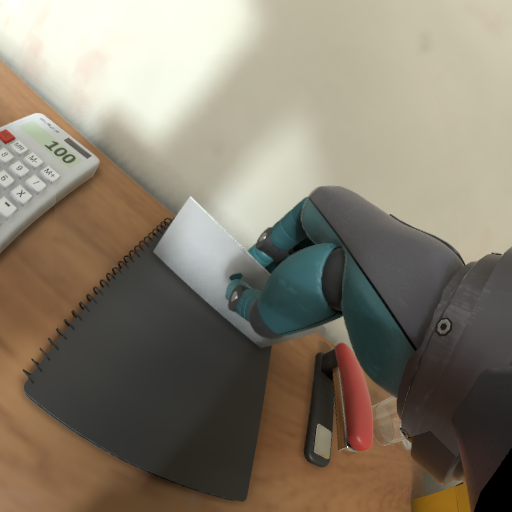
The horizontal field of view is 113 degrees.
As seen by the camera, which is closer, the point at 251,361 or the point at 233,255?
the point at 233,255

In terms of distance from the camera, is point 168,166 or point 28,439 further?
point 168,166

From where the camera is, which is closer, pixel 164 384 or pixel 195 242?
pixel 164 384

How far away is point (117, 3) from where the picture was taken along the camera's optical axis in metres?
0.153

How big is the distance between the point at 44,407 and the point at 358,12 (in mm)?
366

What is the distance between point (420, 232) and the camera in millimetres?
69

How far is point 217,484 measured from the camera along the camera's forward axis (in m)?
0.114

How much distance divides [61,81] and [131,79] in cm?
11.2

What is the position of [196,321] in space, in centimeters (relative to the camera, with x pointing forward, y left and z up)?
(19.3, 4.6, -5.1)

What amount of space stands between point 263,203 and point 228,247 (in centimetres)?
12.3

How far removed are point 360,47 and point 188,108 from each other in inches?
7.02

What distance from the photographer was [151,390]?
131 mm

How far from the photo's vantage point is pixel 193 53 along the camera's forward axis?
19.1 centimetres

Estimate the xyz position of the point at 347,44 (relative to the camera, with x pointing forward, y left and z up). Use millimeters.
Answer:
(172, -84, 195)

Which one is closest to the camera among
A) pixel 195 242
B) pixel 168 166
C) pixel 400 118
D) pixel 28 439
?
pixel 28 439

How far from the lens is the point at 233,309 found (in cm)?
14.5

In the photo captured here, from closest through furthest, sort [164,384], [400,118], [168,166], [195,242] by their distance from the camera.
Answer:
[164,384]
[195,242]
[400,118]
[168,166]

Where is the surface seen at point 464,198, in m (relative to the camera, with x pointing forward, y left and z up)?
(0.231, -0.247, 0.068)

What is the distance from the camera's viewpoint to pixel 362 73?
185 millimetres

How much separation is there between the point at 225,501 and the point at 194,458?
0.149ft

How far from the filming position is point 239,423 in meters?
0.158

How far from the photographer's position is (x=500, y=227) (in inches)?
9.40

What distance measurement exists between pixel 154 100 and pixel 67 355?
0.242 meters
